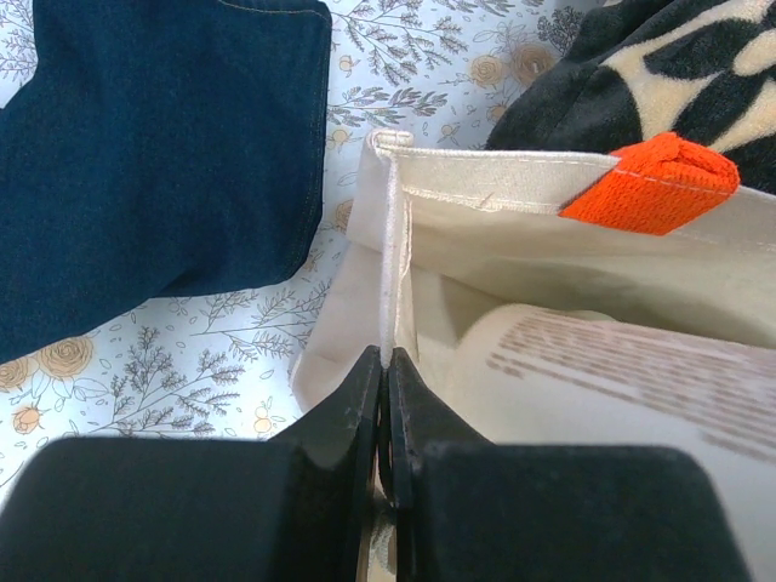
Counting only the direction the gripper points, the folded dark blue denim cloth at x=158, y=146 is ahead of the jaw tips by 6.7 inches.
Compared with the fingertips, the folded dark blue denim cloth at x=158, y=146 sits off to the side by 5.4 inches to the left.
